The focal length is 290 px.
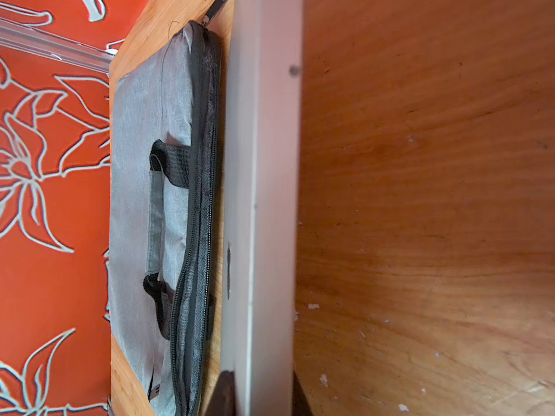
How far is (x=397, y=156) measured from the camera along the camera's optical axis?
0.157m

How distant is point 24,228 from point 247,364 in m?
0.743

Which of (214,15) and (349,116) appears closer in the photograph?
(349,116)

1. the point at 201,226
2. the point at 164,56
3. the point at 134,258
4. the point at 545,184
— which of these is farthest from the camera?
the point at 134,258

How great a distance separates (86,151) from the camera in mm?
661

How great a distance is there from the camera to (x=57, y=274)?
0.614 metres

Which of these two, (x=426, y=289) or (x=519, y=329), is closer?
(x=519, y=329)

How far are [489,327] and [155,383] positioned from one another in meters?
0.339

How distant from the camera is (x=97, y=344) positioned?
65.9 centimetres

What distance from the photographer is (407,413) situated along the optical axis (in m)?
0.147

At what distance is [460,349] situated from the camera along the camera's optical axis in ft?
0.433

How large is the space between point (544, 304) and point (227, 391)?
0.392 feet

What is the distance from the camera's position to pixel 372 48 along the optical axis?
0.556 ft

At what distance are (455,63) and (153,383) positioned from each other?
15.40 inches

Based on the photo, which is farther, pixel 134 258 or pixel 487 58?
pixel 134 258

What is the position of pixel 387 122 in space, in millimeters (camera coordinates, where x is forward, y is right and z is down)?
(161, 58, -42)

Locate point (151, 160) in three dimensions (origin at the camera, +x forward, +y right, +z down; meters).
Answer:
(0.299, -0.133, -0.045)

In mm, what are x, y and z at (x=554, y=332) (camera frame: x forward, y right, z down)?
(111, 101, 43)

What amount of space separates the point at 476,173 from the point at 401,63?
6.5cm

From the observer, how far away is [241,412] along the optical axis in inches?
2.55

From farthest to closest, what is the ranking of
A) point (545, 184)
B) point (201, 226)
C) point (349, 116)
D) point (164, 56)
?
point (164, 56)
point (201, 226)
point (349, 116)
point (545, 184)

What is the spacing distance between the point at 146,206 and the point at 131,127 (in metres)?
0.137

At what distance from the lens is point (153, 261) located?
0.316 m
